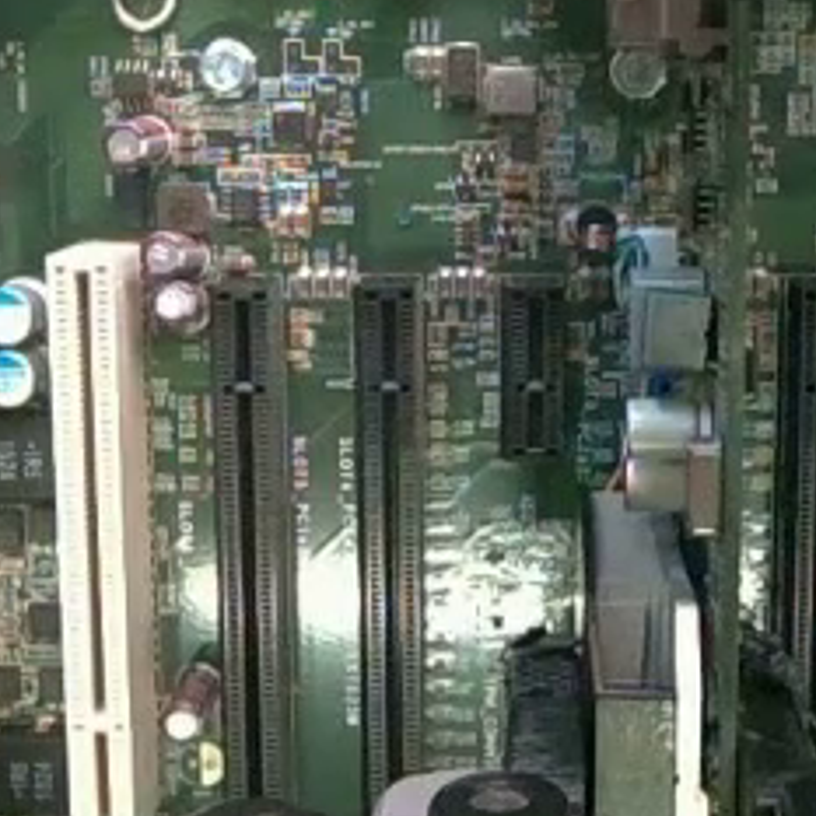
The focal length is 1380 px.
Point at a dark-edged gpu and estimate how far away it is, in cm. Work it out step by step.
Location: (639, 754)
Endpoints: (593, 777), (698, 777)
Apparent size = 698 − 593 = 105 px
True size ≈ 1.0 cm
Depth = focal length × true size ÷ apparent size = 1380 × 1.0 ÷ 105 = 13.1 cm
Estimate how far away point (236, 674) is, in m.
0.204
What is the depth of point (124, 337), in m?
0.191
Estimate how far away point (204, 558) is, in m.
0.204
